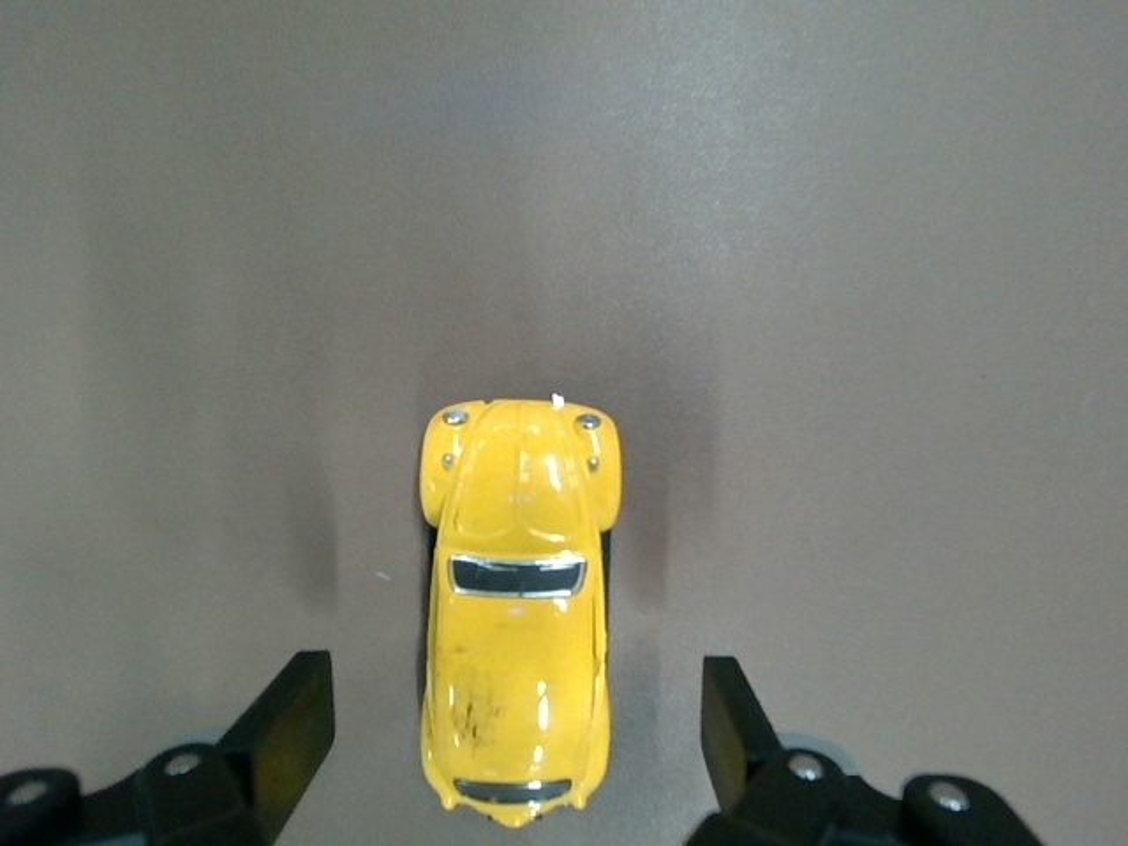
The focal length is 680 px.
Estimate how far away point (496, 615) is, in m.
0.143
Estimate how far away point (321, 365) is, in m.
0.174
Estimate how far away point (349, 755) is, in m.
0.180
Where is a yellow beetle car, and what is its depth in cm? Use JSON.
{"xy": [519, 474], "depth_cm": 15.1}
